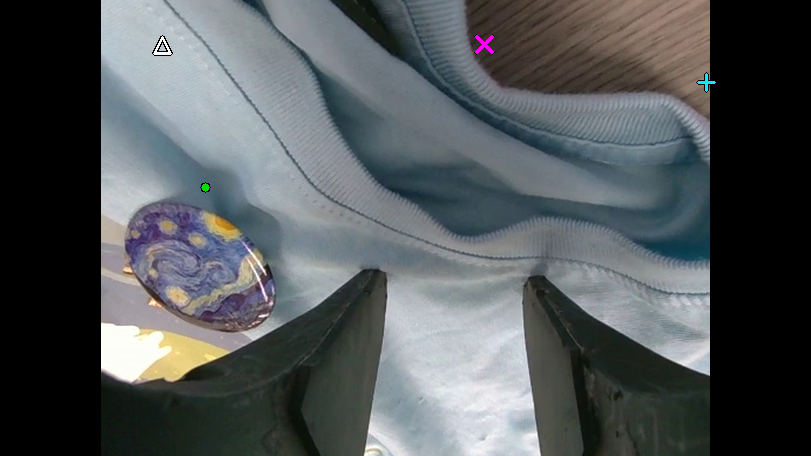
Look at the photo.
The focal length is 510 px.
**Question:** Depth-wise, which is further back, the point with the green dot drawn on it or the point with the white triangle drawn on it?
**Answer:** The point with the green dot drawn on it

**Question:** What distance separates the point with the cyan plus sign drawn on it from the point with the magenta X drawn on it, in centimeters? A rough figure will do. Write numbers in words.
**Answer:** Five centimetres

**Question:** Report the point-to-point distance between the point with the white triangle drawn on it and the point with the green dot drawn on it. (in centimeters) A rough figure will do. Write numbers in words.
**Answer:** Four centimetres

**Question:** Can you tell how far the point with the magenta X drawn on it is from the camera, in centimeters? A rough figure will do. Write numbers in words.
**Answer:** Ten centimetres

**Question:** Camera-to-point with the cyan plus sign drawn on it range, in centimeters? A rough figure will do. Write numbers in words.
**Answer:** Ten centimetres

